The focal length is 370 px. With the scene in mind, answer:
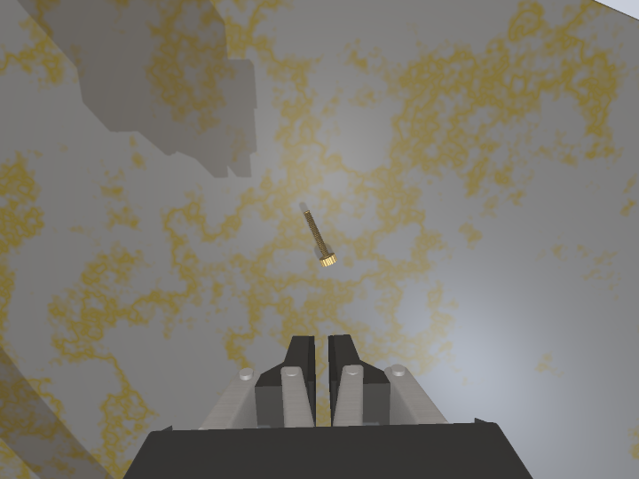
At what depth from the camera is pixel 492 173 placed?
25.1 cm

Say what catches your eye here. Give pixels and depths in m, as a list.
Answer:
- bolt [320, 242]: 0.253 m

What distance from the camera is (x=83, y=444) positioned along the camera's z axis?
0.297m

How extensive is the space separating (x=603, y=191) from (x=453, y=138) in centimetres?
11.1

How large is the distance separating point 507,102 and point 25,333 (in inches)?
15.02

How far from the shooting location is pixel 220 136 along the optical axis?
246 mm

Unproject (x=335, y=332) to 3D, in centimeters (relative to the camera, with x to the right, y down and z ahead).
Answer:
(1.2, 7.0, 27.6)

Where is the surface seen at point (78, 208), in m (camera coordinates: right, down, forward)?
(-0.168, -0.022, 0.256)

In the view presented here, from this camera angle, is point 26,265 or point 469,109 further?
point 26,265

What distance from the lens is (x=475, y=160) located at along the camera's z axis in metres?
0.249

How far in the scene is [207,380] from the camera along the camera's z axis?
285mm

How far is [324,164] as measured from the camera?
25.0cm

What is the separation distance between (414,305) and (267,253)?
0.377ft

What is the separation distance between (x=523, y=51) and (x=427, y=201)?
0.111m

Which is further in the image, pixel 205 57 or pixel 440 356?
pixel 440 356

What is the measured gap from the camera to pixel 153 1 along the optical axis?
8.99 inches

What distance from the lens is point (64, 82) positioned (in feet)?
0.783
